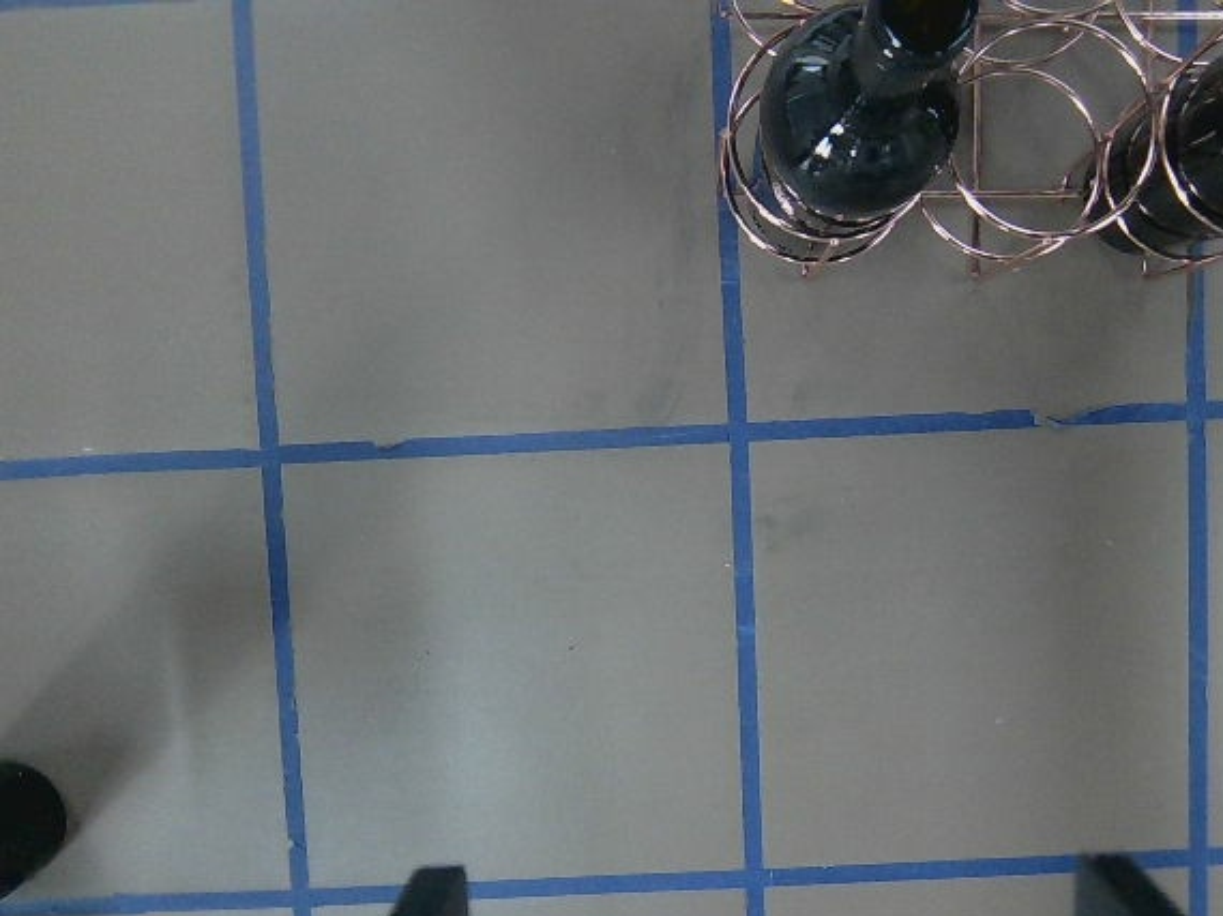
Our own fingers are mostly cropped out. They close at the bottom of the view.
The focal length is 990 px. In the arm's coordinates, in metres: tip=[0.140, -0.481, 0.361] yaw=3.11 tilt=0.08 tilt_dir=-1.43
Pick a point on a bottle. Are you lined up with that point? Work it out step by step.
Bottle: pixel (861, 101)
Going straight down, the gripper lands at: (726, 613)
Gap right in the picture ≈ 0.041 m
Gap up in the picture ≈ 0.187 m
Picture right, in the arm's axes = (cos(yaw), sin(yaw)) = (cos(3.11), sin(3.11)) = (-1.000, 0.032)
Picture up, in the arm's axes = (-sin(yaw), cos(yaw)) = (-0.032, -1.000)
Move = gap right · picture right + gap up · picture up = 0.041 · (-1.000, 0.032) + 0.187 · (-0.032, -1.000) = (-0.047, -0.186) m
New position = tip + move = (0.140, -0.481) + (-0.047, -0.186) = (0.093, -0.667) m
Distance to move = √((-0.047)² + (-0.186)²) = 0.192 m
Lined up (within 0.02 m)? 0.192 ≥ 0.02, so no
